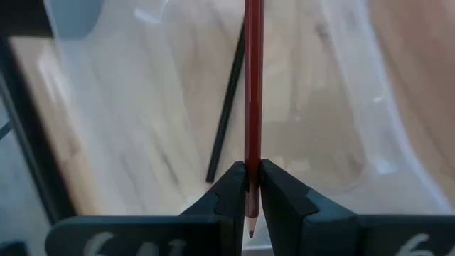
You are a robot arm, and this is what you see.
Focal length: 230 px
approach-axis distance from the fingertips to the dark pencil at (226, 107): 7.1 cm
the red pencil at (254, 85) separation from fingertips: 4.1 cm
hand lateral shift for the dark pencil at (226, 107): Left: 1.3 cm
